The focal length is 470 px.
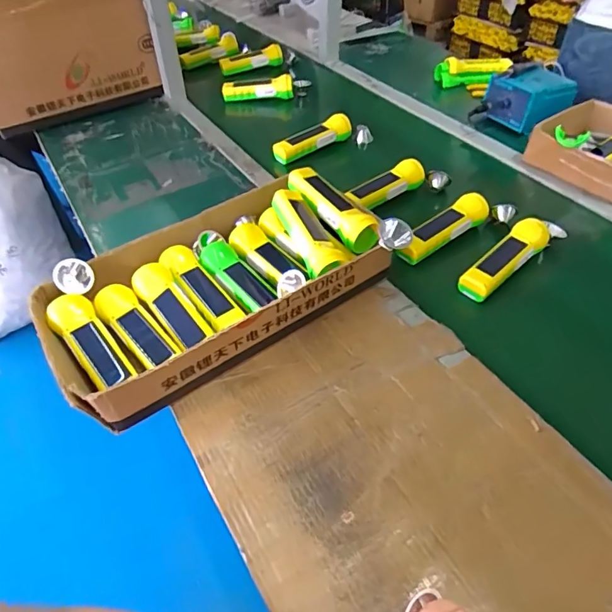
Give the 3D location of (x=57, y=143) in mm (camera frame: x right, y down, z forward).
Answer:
(-508, -331, 961)

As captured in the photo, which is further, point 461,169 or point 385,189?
point 461,169

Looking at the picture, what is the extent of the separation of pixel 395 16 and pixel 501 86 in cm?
92.7

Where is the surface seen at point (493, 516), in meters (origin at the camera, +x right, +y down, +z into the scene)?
(0.175, 0.196, 0.439)

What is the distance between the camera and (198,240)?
66.6cm

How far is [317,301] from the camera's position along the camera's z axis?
58.6 cm

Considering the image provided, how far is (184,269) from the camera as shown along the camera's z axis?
62.5 cm

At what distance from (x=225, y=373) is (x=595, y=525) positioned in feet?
1.328

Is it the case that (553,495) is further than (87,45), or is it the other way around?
(87,45)

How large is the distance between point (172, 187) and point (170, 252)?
0.269 m

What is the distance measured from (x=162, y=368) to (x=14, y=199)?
1.116 metres

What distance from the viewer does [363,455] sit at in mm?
490

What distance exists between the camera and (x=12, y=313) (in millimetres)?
1449

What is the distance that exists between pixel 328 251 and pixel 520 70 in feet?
2.222

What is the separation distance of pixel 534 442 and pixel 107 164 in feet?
2.818

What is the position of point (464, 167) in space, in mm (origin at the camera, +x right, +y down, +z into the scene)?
(361, -316, 1072)

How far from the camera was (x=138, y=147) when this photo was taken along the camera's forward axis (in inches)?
37.33

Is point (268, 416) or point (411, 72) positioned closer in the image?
point (268, 416)

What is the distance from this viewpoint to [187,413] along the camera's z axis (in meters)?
0.528

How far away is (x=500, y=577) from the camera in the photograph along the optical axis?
15.92 inches

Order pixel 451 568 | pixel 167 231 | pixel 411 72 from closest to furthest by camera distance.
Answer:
pixel 451 568
pixel 167 231
pixel 411 72

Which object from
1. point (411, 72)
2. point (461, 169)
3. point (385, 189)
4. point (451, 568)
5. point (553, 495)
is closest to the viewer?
point (451, 568)

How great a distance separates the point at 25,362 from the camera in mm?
1534
